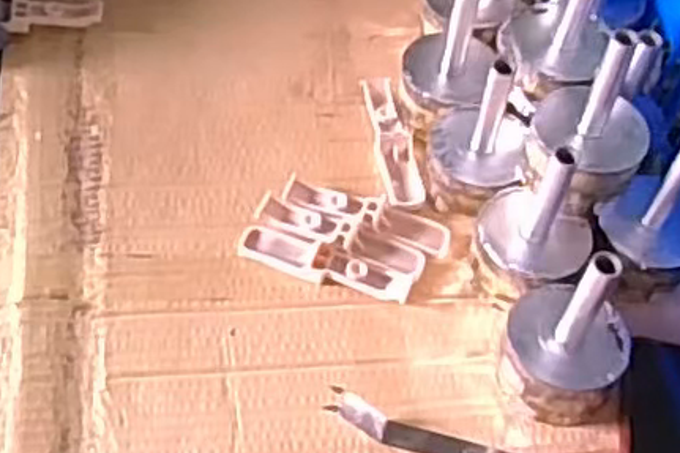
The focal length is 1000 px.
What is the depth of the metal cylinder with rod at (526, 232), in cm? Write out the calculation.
Endpoints: (560, 147), (559, 281)
Physical span ≈ 7.2 cm
Span in pixels = √((560 - 559)² + (281 - 147)²) = 134 px
Distance = focal length × physical span / span in pixels = 1000 × 7.2 / 134 = 53.7 cm
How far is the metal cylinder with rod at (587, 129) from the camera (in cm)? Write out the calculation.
Endpoints: (609, 38), (608, 198)
Physical span ≈ 8.4 cm
Span in pixels = √((609 - 608)² + (198 - 38)²) = 160 px
Distance = focal length × physical span / span in pixels = 1000 × 8.4 / 160 = 52.5 cm
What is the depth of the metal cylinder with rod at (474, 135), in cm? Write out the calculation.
Endpoints: (500, 58), (442, 210)
Physical span ≈ 9.3 cm
Span in pixels = √((500 - 442)² + (210 - 58)²) = 163 px
Distance = focal length × physical span / span in pixels = 1000 × 9.3 / 163 = 57.1 cm
